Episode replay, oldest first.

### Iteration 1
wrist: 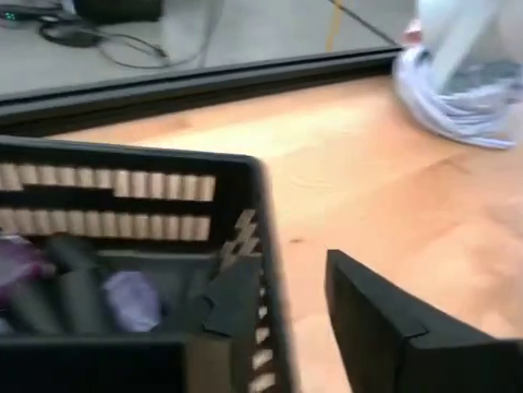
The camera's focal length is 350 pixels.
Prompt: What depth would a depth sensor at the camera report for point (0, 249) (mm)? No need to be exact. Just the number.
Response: 128

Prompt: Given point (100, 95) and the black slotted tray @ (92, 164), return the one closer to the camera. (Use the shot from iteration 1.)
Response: black slotted tray @ (92, 164)

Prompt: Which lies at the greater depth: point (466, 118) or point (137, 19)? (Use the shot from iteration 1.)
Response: point (137, 19)


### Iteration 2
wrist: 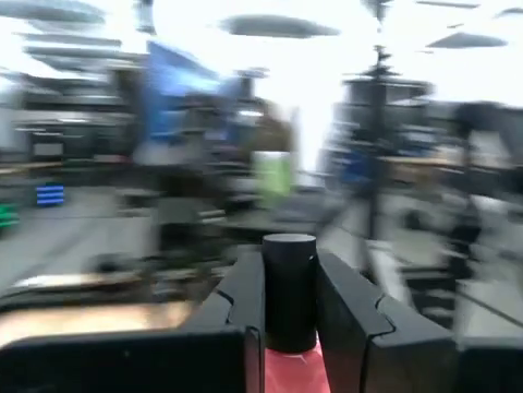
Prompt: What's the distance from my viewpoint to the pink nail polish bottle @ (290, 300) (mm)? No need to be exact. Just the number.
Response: 92

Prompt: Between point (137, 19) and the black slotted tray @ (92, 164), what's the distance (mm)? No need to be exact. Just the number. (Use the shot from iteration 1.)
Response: 2289

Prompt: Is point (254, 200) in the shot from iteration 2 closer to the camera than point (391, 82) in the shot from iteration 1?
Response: No.

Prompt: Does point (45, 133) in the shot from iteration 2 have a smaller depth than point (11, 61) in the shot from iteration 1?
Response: No.

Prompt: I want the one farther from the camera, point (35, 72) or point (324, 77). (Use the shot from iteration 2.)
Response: point (35, 72)

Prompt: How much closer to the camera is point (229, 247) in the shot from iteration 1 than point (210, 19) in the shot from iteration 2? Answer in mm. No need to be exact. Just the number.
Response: 2895

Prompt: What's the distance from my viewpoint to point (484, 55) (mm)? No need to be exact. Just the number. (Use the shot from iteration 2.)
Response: 2874

